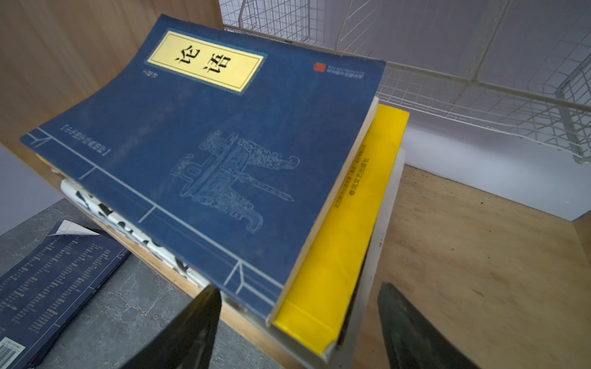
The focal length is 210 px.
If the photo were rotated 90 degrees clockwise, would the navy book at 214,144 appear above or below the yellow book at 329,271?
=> above
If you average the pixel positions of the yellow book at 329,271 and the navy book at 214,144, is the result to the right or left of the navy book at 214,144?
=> right
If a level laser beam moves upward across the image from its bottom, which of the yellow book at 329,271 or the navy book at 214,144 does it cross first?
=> the yellow book
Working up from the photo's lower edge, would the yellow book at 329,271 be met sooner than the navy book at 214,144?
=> yes
